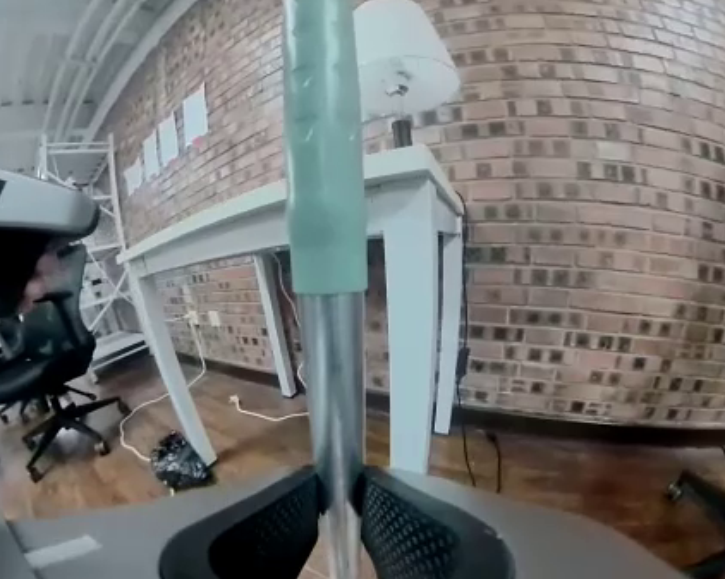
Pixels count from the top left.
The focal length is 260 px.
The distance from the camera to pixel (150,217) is 147.9 cm.
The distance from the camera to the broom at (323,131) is 8.6 cm.
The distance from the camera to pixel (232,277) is 122.1 cm.
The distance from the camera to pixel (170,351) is 63.9 cm.
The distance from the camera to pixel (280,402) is 110.3 cm.
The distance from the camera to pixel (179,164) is 124.6 cm.
